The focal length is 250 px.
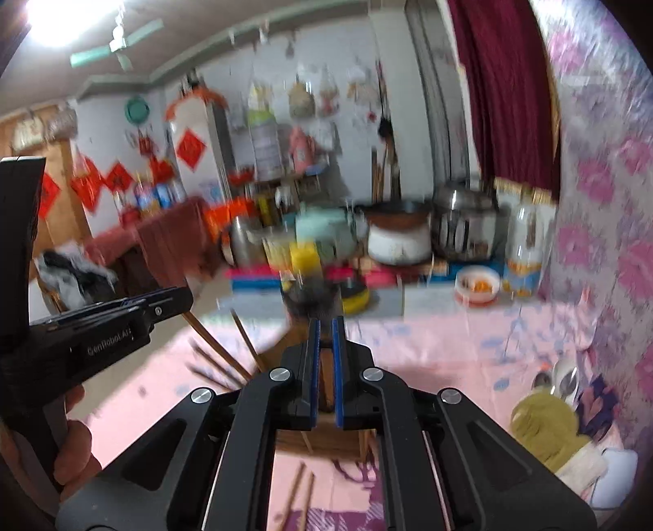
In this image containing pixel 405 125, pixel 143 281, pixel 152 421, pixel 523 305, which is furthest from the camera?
pixel 143 281

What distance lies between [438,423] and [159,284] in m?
1.855

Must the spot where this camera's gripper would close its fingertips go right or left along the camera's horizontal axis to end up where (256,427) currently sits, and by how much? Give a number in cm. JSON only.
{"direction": "left", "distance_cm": 2.0}

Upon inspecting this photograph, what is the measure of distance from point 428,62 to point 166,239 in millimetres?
2496

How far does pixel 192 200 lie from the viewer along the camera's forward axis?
1.846 meters

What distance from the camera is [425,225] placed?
777 mm

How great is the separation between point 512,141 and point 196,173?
8.199 feet

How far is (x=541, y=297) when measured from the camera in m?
0.454

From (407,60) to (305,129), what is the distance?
114.2cm

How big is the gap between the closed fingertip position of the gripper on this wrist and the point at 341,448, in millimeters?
229

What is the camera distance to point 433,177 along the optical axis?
1.923m

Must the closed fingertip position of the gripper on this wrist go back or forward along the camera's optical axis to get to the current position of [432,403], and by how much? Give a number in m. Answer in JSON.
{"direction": "back", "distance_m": 0.062}

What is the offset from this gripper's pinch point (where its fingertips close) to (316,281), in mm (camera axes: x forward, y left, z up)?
(168, 14, 13)

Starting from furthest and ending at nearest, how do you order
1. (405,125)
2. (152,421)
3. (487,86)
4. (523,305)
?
(405,125) → (487,86) → (523,305) → (152,421)

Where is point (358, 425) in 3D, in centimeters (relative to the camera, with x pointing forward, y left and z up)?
(6.4, -1.0, -5.0)

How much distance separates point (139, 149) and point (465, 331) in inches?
125.91

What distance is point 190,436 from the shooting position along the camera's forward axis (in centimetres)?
4.7

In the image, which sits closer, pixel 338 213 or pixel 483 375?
pixel 483 375

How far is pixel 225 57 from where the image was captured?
1828 mm

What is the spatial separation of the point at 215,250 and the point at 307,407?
226.8cm

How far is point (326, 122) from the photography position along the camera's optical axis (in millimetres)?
2029

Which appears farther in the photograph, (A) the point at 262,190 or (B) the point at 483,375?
(A) the point at 262,190

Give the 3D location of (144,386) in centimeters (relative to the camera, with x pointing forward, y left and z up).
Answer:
(40.9, 41.7, -28.5)

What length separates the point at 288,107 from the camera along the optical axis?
201.9cm

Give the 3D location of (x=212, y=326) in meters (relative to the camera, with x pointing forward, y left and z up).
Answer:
(0.628, 0.319, -0.181)

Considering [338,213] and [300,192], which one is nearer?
[338,213]

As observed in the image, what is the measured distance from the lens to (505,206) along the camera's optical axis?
0.699m
